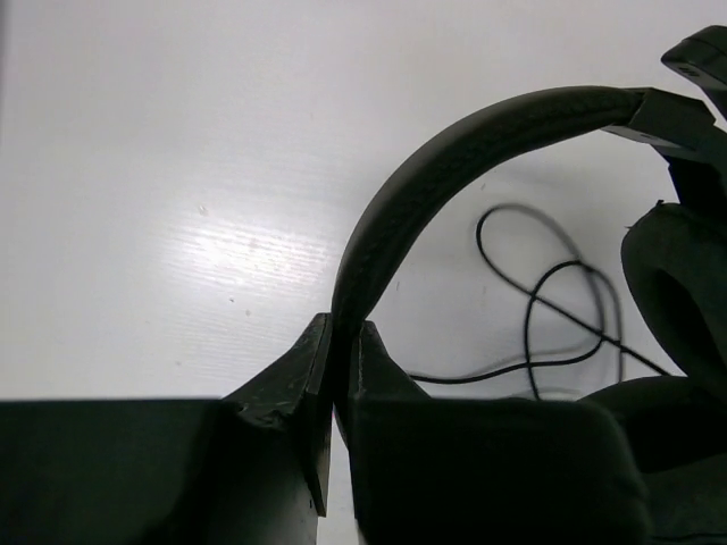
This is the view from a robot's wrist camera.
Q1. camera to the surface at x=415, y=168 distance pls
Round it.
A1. ~11 cm

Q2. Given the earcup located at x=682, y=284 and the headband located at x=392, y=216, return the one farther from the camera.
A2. the earcup

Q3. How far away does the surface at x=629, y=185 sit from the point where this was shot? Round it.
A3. ~33 cm

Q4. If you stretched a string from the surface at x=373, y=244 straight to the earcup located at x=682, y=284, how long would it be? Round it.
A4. ~10 cm

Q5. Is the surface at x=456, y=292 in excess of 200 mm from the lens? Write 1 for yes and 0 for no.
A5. 1

